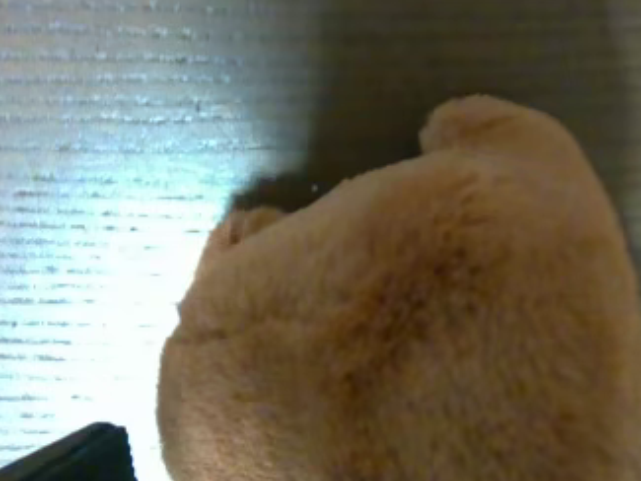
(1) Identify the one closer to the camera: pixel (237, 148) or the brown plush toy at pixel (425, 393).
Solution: The brown plush toy at pixel (425, 393)
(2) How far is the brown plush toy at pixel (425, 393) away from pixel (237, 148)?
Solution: Approx. 8.1 centimetres
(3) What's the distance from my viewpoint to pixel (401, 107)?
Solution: Approx. 13.8 centimetres
